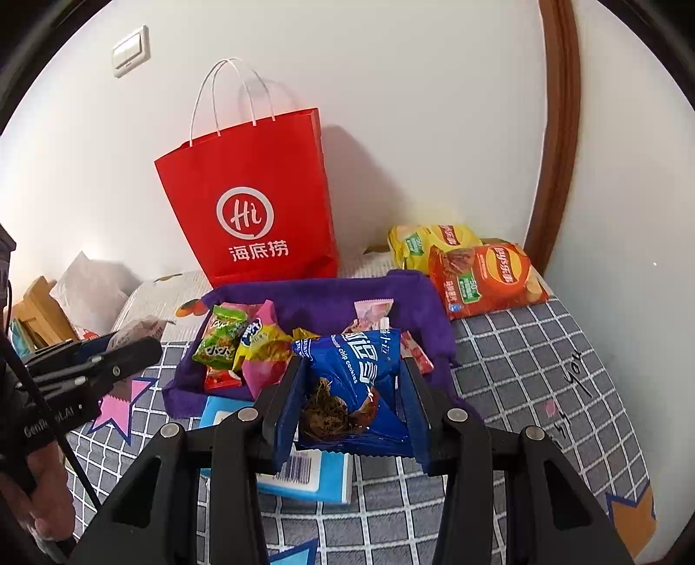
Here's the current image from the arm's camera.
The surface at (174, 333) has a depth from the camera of 39.3 cm.
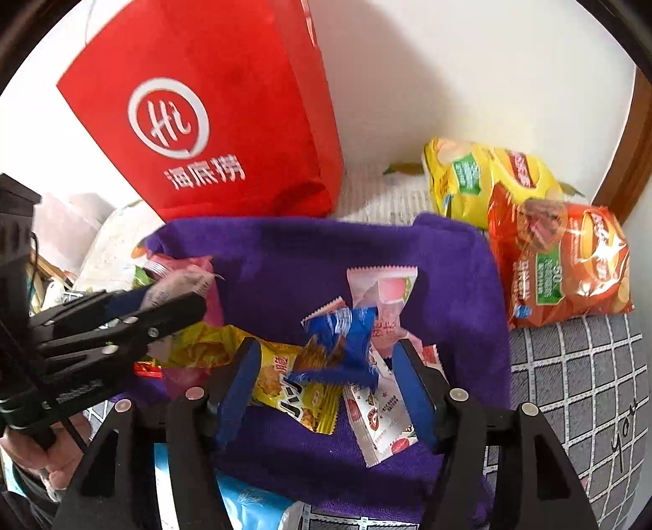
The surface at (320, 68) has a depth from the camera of 19.3 cm.
